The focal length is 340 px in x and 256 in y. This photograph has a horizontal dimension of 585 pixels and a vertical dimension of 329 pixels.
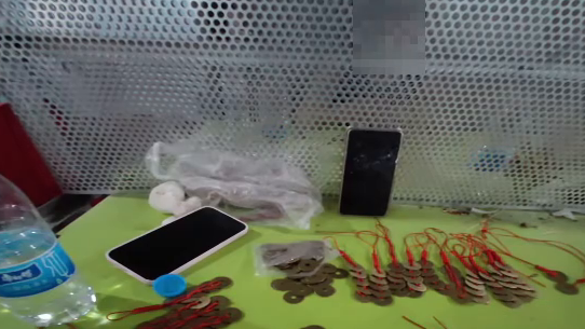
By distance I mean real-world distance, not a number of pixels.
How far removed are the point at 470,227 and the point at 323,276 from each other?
271mm

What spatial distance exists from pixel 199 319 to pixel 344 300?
14.9 centimetres

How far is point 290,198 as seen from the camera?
0.495 metres

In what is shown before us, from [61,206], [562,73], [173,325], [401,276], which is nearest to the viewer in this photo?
[173,325]

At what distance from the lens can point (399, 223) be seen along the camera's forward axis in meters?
0.500

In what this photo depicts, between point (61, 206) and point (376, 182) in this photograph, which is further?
point (61, 206)

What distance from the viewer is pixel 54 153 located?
56.8 cm

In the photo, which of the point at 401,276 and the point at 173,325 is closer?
the point at 173,325

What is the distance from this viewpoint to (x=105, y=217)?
501 mm

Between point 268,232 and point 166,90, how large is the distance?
28.7 centimetres

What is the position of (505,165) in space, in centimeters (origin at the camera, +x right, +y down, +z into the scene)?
(33.2, 0.0, 53.5)

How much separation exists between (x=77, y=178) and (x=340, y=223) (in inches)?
17.59

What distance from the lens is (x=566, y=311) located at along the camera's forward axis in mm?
305

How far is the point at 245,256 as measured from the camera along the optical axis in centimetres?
39.8

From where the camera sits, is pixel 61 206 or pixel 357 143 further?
pixel 61 206

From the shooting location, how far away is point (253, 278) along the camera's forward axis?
35.6 cm

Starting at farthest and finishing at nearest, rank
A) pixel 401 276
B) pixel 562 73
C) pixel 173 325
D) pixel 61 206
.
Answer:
1. pixel 61 206
2. pixel 562 73
3. pixel 401 276
4. pixel 173 325

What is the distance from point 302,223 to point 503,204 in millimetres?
365

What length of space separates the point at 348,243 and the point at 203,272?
19.3cm

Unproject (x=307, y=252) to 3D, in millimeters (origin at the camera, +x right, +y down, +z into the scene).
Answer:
(18, 141, 405)

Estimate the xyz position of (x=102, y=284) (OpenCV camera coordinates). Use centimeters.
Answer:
(-20.8, 16.8, 34.7)

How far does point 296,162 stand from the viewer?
54.0 cm

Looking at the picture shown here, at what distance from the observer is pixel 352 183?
0.511m
